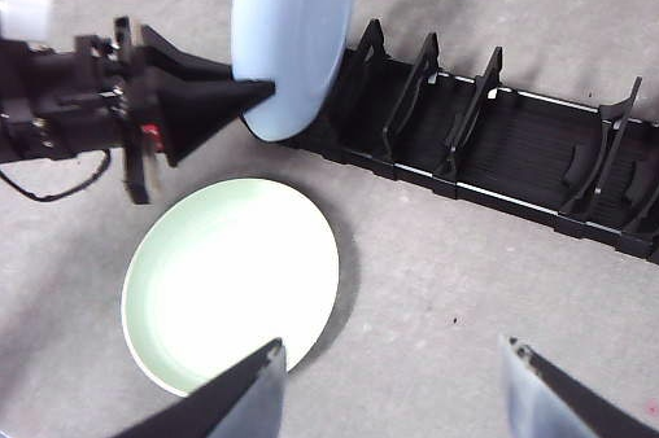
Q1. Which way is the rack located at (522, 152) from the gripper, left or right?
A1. right

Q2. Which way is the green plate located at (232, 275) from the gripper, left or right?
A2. left

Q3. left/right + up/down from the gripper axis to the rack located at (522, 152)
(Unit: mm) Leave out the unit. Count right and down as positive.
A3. (106, 43)

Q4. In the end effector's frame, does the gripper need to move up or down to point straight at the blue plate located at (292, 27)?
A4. up

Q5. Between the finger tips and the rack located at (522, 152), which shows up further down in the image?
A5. The finger tips

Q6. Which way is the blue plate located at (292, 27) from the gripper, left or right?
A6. left

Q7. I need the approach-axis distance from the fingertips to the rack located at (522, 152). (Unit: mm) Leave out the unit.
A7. 409

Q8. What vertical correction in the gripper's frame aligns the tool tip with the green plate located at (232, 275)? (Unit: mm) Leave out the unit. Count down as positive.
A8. 152

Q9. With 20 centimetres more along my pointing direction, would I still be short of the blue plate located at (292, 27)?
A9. Yep

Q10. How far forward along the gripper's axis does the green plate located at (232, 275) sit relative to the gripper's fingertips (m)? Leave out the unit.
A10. 0.386

